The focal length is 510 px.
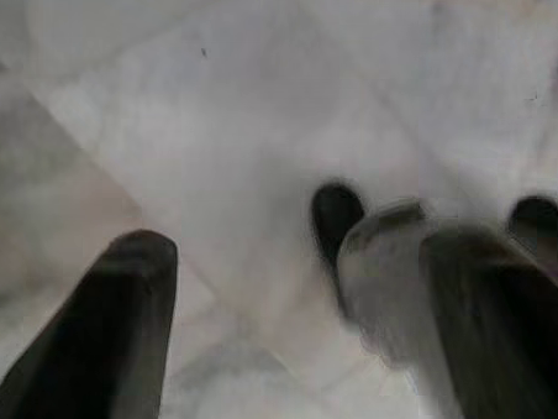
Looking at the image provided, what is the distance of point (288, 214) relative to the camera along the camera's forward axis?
0.637 metres

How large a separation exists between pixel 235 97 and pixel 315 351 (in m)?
0.341

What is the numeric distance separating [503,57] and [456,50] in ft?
0.194

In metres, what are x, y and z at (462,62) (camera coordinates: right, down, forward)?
(0.225, -0.180, 0.626)

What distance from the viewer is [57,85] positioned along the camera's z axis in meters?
0.621

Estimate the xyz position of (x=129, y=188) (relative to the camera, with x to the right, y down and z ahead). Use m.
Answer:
(-0.189, -0.026, 0.633)

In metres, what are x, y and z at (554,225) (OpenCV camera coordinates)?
(0.340, 0.020, 0.628)

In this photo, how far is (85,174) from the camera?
63.2cm

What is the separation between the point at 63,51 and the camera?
61.7cm

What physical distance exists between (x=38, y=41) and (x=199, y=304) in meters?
0.384

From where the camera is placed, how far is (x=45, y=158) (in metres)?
0.630

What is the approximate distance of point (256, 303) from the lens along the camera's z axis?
0.647 meters

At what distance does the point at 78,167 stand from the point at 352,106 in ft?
1.153

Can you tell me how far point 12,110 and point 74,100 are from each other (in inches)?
3.17

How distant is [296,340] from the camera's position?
25.74 inches

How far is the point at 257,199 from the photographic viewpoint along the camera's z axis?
634 mm

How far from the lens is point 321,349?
0.656 m

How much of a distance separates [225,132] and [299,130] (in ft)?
0.301
